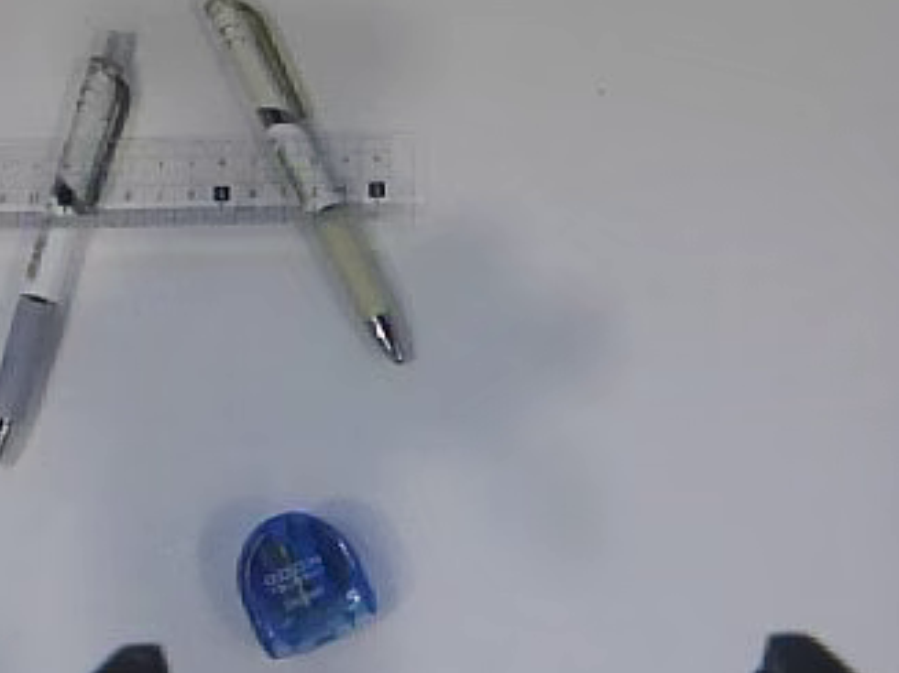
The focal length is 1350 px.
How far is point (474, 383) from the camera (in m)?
0.43
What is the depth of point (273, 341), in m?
0.43
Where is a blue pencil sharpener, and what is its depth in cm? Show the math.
Pixel: (303, 583)
Edges: (276, 518), (325, 641)
Size in the image = √((325 − 276)² + (641 − 518)²) = 132 px
Real size ≈ 3.9 cm
Distance from the camera = focal length × real size / size in the image = 1350 × 3.9 / 132 = 39.9 cm
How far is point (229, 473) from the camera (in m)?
0.42
